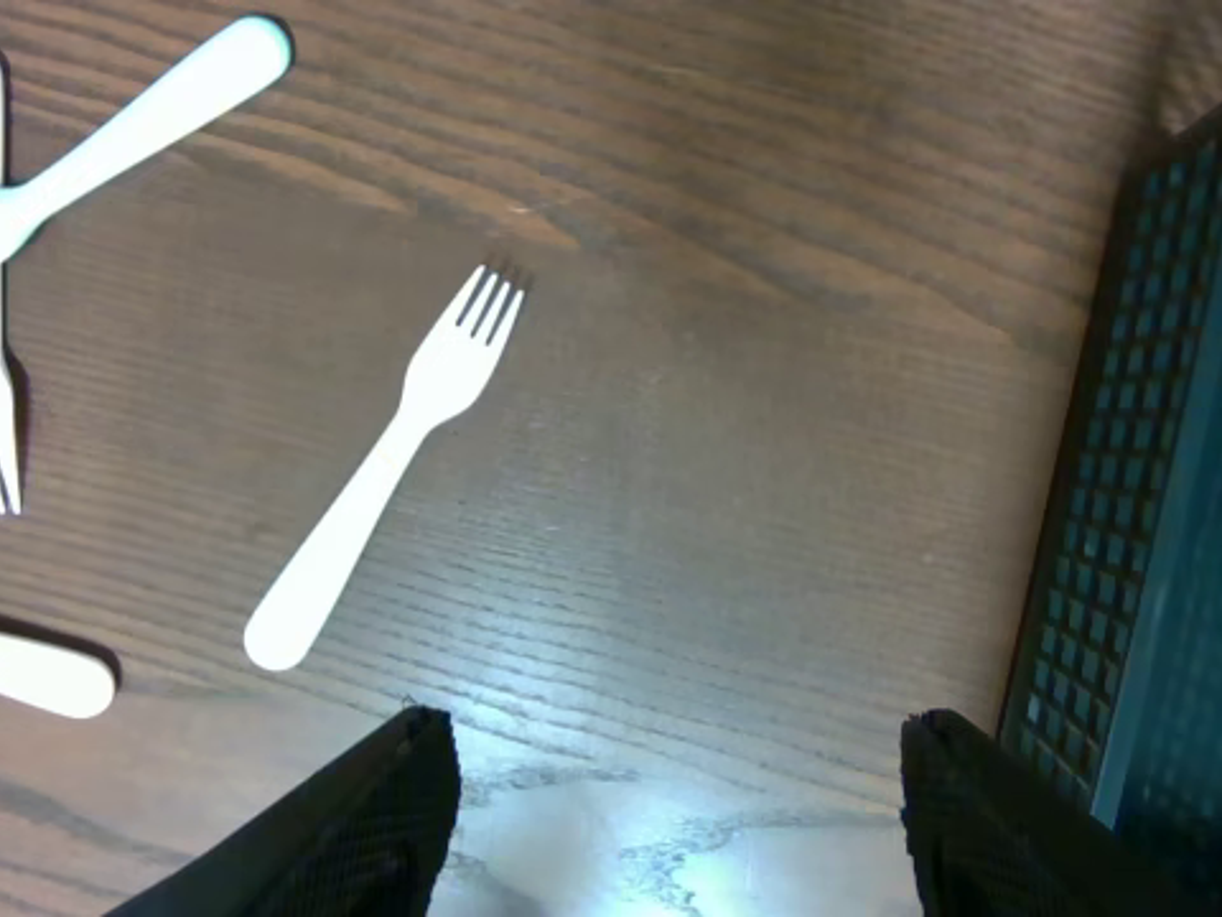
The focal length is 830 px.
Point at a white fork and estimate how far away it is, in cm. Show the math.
Position in the image: (449, 370)
Endpoints: (265, 666), (505, 281)
Size in pixels = √((505 - 265)² + (666 - 281)²) = 454 px
True size ≈ 16.2 cm
Distance from the camera = focal length × true size / size in pixels = 830 × 16.2 / 454 = 29.6 cm
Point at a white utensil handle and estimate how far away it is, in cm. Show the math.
Position in the image: (291, 612)
Endpoints: (259, 666), (409, 426)
Size in pixels = √((409 - 259)² + (666 - 426)²) = 283 px
True size ≈ 10.2 cm
Distance from the camera = focal length × true size / size in pixels = 830 × 10.2 / 283 = 29.9 cm
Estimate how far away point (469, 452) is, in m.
0.296
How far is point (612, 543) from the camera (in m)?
0.301
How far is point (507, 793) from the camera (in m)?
0.304
